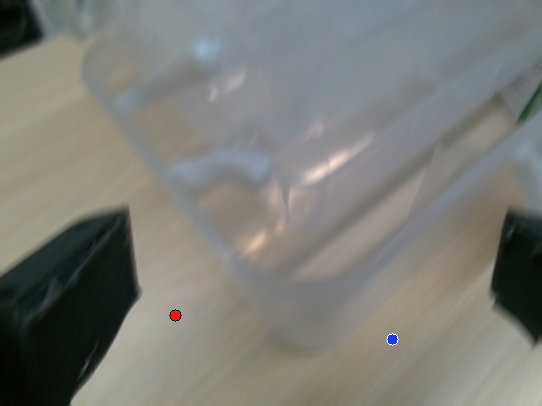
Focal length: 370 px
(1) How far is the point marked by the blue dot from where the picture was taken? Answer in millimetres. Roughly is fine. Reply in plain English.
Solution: The depth is 198 mm.
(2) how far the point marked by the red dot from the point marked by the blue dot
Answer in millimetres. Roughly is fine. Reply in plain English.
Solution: They're about 123 mm apart.
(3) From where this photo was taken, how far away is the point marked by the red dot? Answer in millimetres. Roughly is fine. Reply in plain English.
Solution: Depth: 215 mm.
